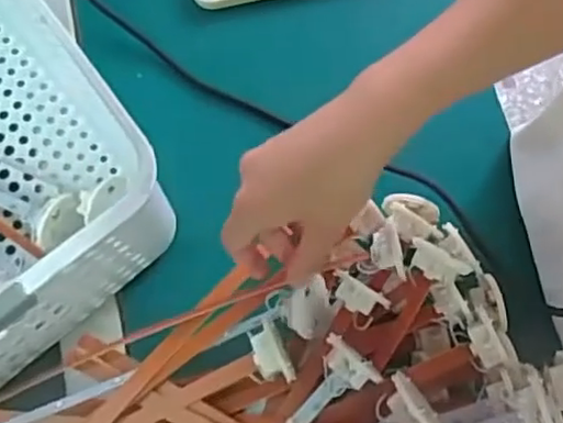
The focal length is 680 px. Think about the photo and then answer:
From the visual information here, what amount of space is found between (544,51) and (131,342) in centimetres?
29.1

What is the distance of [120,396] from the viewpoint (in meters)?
0.421

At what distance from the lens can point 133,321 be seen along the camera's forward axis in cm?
47.2

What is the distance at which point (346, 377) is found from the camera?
15.27 inches

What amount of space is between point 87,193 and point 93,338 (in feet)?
0.309

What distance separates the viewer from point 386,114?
0.333 meters

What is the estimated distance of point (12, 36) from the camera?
53.9 centimetres

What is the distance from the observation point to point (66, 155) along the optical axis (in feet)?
1.667

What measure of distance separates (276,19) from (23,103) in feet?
0.654

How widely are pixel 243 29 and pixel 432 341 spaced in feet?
0.946

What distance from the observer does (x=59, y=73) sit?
52.5 cm

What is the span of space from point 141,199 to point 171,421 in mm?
138

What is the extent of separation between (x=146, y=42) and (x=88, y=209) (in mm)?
152

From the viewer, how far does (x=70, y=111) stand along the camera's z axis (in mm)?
519

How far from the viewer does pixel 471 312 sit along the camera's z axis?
39.3cm

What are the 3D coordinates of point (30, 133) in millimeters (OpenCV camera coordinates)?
(-178, -58, 517)

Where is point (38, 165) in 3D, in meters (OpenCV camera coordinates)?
(-0.168, -0.034, 0.507)

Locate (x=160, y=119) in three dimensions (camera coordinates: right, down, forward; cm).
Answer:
(-8.7, -7.0, 51.9)
